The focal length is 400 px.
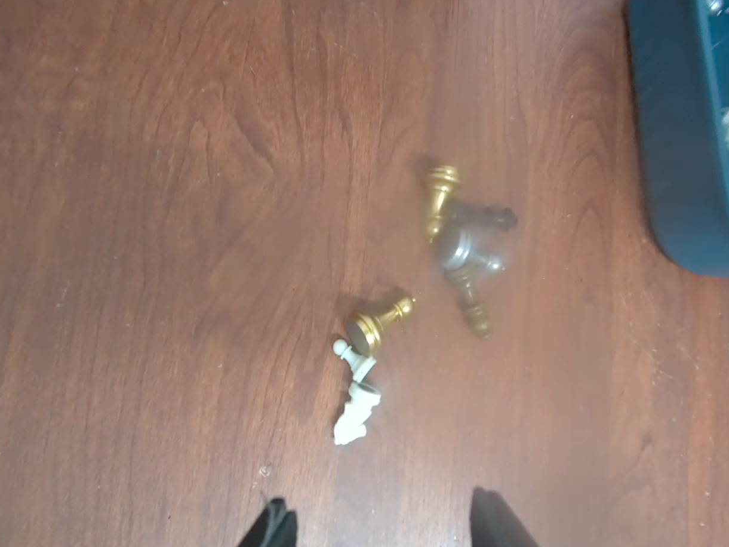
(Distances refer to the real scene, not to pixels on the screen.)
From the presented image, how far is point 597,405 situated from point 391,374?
0.448 ft

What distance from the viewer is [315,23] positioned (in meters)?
0.264

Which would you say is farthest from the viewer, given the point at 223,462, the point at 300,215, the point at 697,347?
the point at 697,347

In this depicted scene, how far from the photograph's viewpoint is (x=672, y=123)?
248mm

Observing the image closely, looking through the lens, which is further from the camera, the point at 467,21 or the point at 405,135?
the point at 467,21

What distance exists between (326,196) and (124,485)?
17.5 cm

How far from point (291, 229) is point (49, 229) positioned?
123 mm

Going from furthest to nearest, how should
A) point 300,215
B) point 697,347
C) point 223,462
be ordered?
1. point 697,347
2. point 300,215
3. point 223,462

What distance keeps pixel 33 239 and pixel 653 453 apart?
1.251ft

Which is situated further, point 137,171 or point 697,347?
point 697,347

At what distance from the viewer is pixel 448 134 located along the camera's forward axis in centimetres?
26.4

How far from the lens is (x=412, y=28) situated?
0.273 meters

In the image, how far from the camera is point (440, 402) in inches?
9.24

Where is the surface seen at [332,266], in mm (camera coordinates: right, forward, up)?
(-18, 238, 4)

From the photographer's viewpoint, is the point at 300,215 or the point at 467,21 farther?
the point at 467,21

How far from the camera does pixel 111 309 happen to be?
0.715 ft

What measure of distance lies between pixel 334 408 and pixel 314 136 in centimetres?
15.2

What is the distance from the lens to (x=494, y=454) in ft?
0.769

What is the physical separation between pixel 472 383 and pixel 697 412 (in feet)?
0.536

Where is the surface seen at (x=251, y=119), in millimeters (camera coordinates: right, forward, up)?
(-67, 247, 87)

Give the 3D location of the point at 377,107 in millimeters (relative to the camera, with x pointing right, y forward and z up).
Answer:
(9, 260, 101)

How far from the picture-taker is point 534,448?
0.238m

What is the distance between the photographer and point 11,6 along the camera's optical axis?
0.781ft
